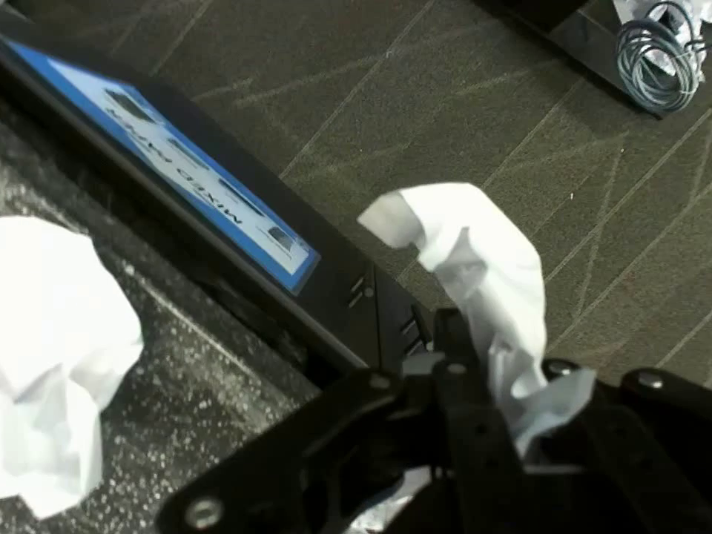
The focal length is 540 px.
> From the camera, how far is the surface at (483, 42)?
~101.9cm
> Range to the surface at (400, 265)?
~109.7cm
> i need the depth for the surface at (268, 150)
~106.3cm
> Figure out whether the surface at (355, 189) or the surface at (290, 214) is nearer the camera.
The surface at (290, 214)
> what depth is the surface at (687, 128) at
~103.6cm
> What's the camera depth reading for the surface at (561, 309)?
~110.4cm
